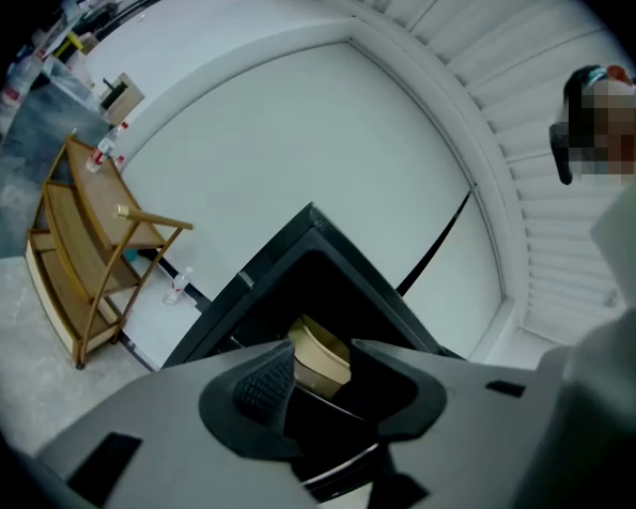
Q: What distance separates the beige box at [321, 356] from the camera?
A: 241 millimetres.
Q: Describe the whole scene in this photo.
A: A gripper with dark fingertips is in front of a black, open-fronted object with a beige item inside it. To the left is a wooden cart with tiers and a plastic bottle on top, and behind everything is a large white surface. A person with a blurred face can be seen at the right edge.
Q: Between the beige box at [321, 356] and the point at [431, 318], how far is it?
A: 1262 millimetres.
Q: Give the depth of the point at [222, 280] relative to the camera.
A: 754 millimetres.
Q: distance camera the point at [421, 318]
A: 1037 millimetres.
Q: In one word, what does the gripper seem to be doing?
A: Grasping
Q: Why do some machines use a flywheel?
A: A flywheel stores rotational energy and helps keep the machine's speed steady.
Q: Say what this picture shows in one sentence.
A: A wide-angle view from a gripper shows its dark fingers near a beige item inside a black open container, with a wooden cart off to the left.
